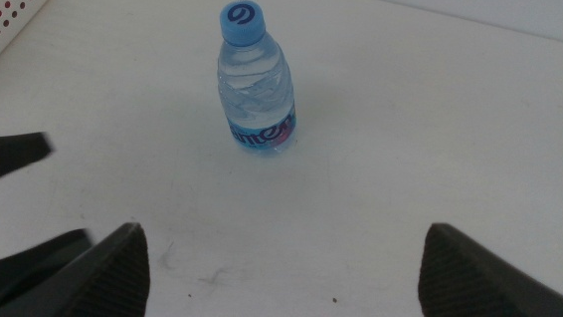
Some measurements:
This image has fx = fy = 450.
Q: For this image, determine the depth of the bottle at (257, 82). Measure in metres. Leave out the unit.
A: 0.351
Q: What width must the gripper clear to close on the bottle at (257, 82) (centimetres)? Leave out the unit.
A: 5.9
